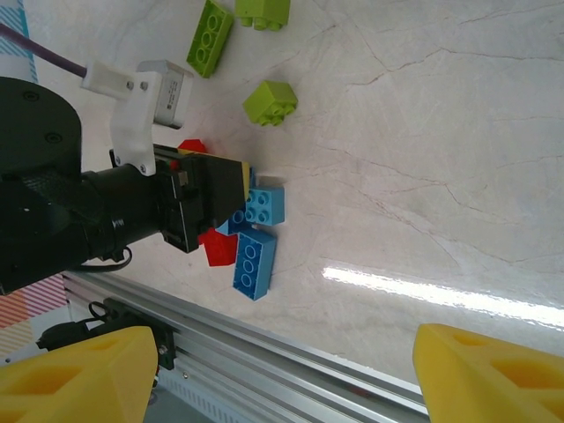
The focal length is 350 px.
If you measured from the camera, would point (x=146, y=179) or the aluminium rail at (x=291, y=339) be closer?
point (x=146, y=179)
Verify: point (x=279, y=307) has smaller depth from the camera than point (x=500, y=121). (Y/N)
N
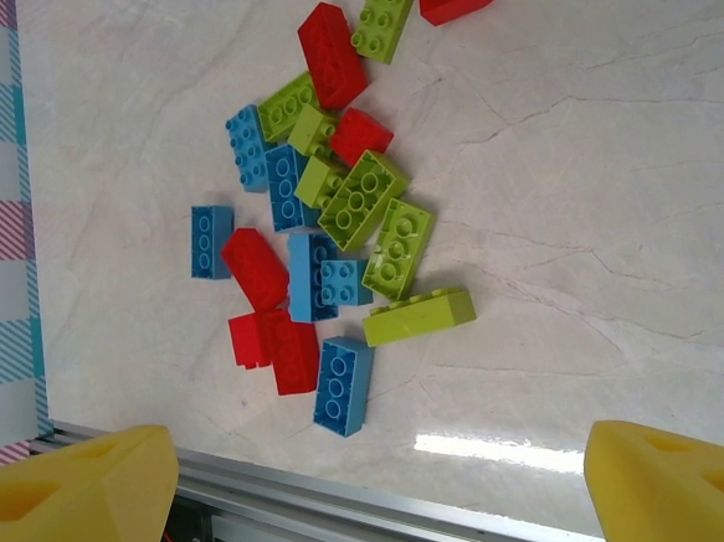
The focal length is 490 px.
If you measured from the camera, would the lime brick at (x=420, y=316) or point (x=311, y=318) be closer?
lime brick at (x=420, y=316)
Verify: the blue brick at (x=342, y=388) has smaller depth from the camera than point (x=271, y=402). (Y/N)
Y
